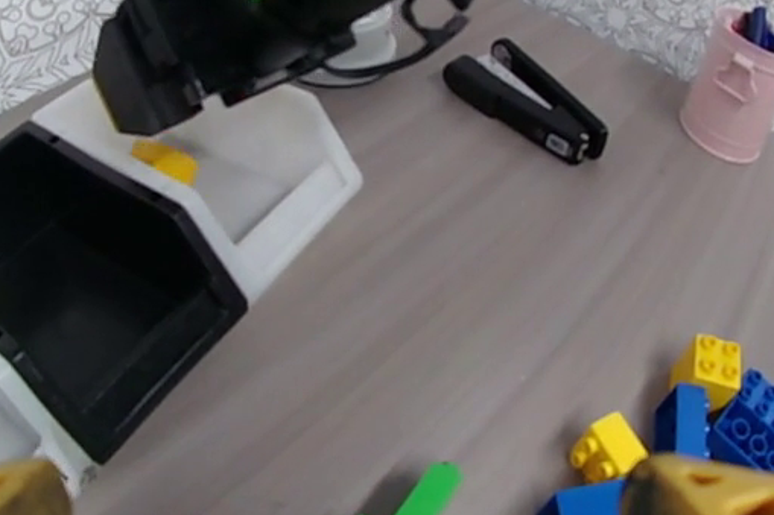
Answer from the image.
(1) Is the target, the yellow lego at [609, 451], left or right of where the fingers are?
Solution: Right.
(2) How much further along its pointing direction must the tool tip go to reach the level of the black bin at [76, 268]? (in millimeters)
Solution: 263 mm.
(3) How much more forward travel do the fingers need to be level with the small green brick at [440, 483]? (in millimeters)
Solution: 117 mm.
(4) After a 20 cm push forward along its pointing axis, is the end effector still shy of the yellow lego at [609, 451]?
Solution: No.
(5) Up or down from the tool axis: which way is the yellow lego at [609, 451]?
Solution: Down.
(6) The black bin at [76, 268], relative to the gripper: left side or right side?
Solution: Left.
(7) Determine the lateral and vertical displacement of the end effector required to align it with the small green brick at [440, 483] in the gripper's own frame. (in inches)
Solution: Right by 2 in and down by 6 in.
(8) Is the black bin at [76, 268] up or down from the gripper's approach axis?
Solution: Down.
